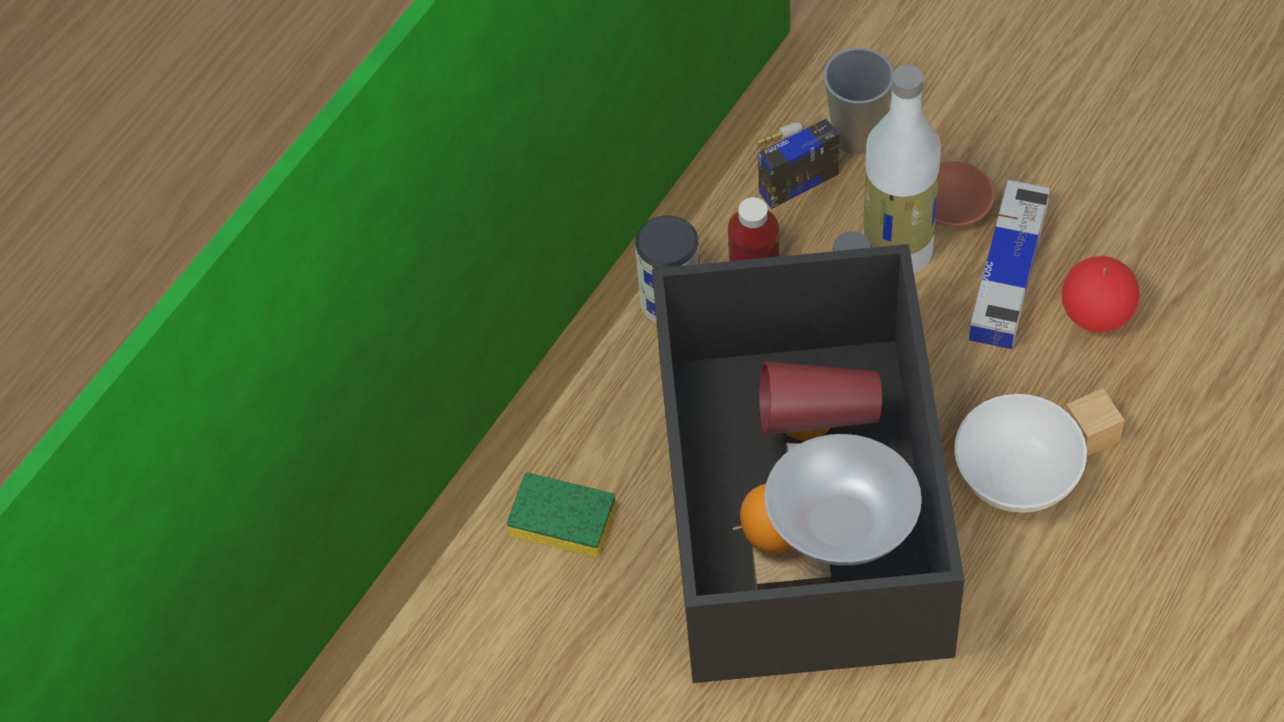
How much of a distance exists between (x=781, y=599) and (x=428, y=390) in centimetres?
91.7

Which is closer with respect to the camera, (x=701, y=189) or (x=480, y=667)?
(x=480, y=667)

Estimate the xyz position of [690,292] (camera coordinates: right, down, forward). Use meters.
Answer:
(0.049, -0.069, 2.664)

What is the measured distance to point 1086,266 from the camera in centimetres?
273.5

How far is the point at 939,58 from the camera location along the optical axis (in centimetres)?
297.4

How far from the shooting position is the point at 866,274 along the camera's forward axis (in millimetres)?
2662

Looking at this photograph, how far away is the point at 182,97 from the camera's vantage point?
3806mm

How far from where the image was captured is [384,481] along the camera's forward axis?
3259mm

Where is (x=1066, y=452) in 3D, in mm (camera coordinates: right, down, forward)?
(433, 93, 2679)

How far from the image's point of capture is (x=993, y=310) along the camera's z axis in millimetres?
2751

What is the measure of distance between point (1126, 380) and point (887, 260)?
30.2 centimetres

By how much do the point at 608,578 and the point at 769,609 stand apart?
245mm

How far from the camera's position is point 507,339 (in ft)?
11.155

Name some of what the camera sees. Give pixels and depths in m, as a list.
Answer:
- bottle (753, 232): 2.750 m

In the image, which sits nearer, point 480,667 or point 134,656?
point 480,667

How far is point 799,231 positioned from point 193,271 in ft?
2.181

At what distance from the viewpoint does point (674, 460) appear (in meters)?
2.523

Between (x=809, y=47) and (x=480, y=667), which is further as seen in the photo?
(x=809, y=47)
